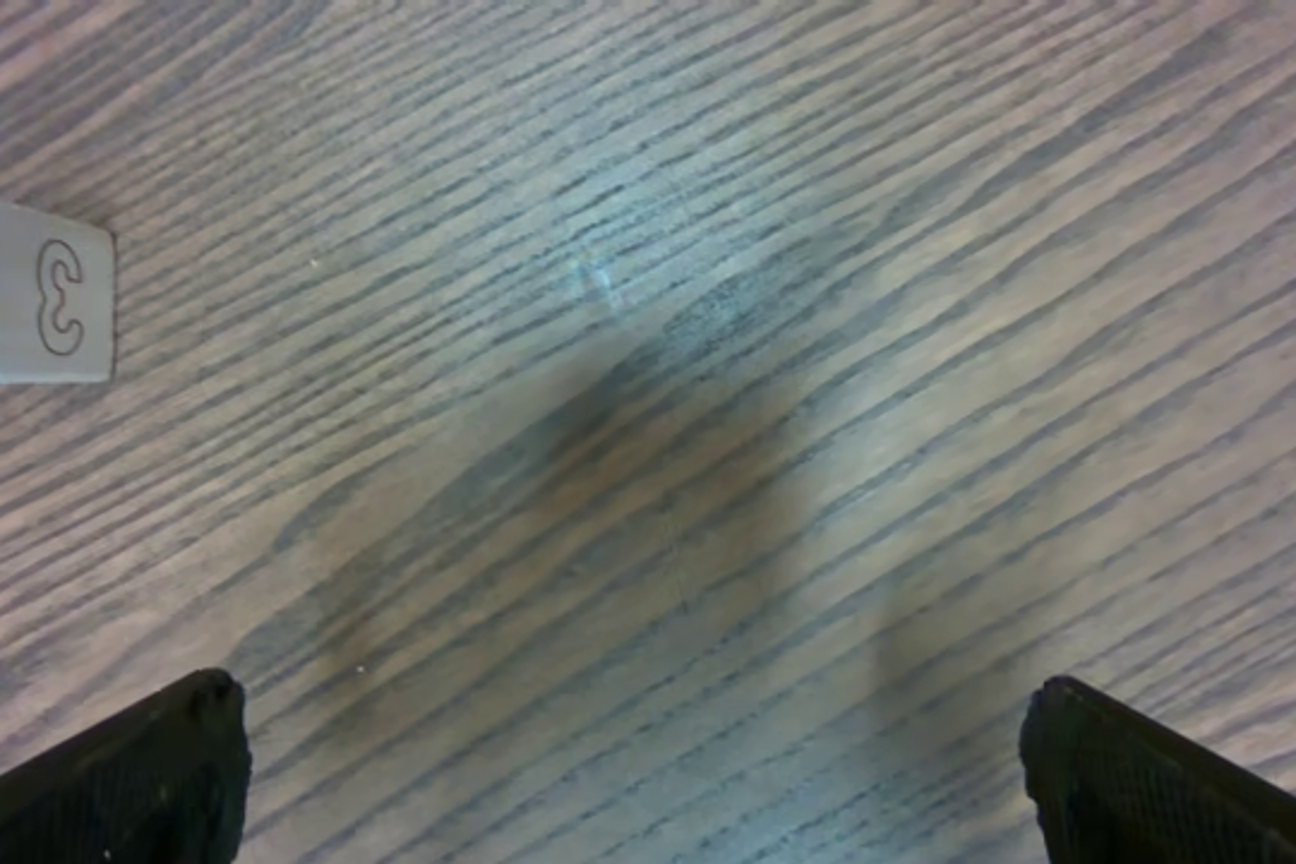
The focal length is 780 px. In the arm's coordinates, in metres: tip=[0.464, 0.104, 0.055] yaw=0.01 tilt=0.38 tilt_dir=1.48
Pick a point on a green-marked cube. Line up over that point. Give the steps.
Green-marked cube: pixel (1, 286)
Where the gripper would land: (642, 589)
Error right in the picture ≈ -0.103 m
Error up in the picture ≈ 0.055 m
Picture right, in the arm's axes = (cos(yaw), sin(yaw)) = (cos(0.01), sin(0.01)) = (1.000, 0.010)
Picture up, in the arm's axes = (-sin(yaw), cos(yaw)) = (-0.010, 1.000)
Move = error right × picture right + error up × picture up = -0.103 × (1.000, 0.010) + 0.055 × (-0.010, 1.000) = (-0.104, 0.054) m
New position = tip + move = (0.464, 0.104) + (-0.104, 0.054) = (0.360, 0.158) m
Length of the move = √((-0.104)² + 0.054²) = 0.117 m
Lined up to begin with (within 0.02 m)? 0.117 ≥ 0.02, so no
